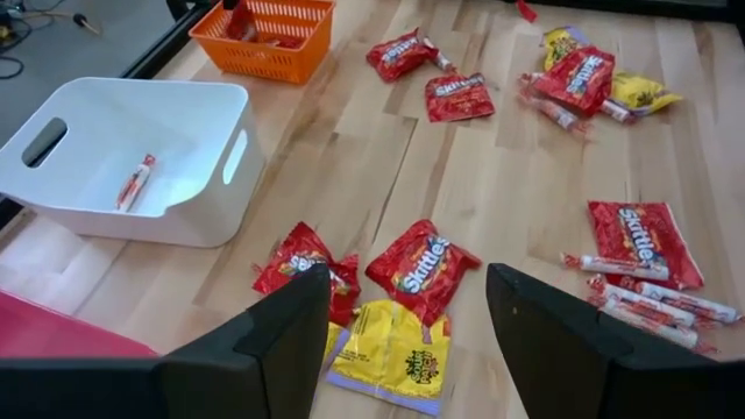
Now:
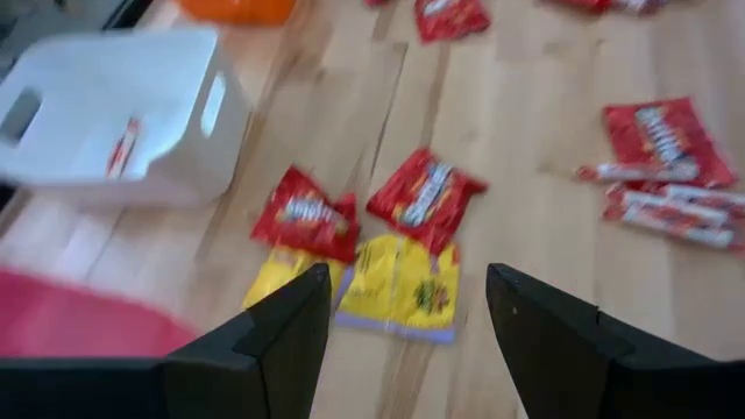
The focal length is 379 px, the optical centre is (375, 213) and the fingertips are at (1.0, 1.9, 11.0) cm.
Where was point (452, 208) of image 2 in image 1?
[447, 280]
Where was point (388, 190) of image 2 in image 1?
[389, 255]
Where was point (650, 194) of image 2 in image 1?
[627, 289]
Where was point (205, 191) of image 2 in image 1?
[212, 236]
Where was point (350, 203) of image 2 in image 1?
[353, 263]
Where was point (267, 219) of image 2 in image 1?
[270, 271]
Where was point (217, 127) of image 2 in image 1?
[235, 177]
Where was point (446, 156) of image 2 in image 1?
[444, 230]
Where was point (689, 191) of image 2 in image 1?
[661, 290]
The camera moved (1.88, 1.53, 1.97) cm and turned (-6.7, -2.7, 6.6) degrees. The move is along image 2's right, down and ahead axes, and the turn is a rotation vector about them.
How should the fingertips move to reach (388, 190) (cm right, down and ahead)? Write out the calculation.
Same point in image 1: (389, 255)
Lens distortion: small
Without the rotation = (389, 255) rotated by (6.7, 2.7, -6.6) degrees = (409, 208)
Shift in x = 409 - 388 = 21 px
Pixels from centre = 409 - 375 = 34 px
Depth = (focal length · move right - pixels from centre · move ahead) / shift = (379 · 1.88 - 34 · 1.97) / 21 = (712.52 - 66.98) / 21 = 645.54 / 21 = 30.7 cm
Right of the camera = (x - centre x) · depth / focal length = (388 - 375) · 30.7 / 379 = 1.1 cm
Down from the camera = (y - centre y) · depth / focal length = (190 - 213) · 30.7 / 379 = -1.9 cm
From the fingertips = (right, down, depth) - fingertips = (1.1, -1.9, 30.7) - (1.0, 1.9, 11.0) = (0.1, -3.8, 19.7) cm
Would the fingertips close on that exact spot? no
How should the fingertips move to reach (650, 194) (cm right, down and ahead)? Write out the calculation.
Same point in image 1: (627, 289)
Lens distortion: small
Without the rotation = (627, 289) rotated by (6.7, 2.7, -6.6) degrees = (655, 215)
Shift in y = 215 - 194 = 21 px
Pixels from centre = 215 - 213 = 2 px
Depth = (focal length · move down - pixels from centre · move ahead) / shift = (379 · 1.53 - 2 · 1.97) / 21 = (579.87 - 3.94) / 21 = 575.93 / 21 = 27.4 cm
Right of the camera ≈ 20.1 cm
Down from the camera ≈ -1.3 cm
From the fingertips = (right, down, depth) - fingertips = (20.1, -1.3, 27.4) - (1.0, 1.9, 11.0) = (19.1, -3.2, 16.4) cm
Would the fingertips close on that exact spot? no
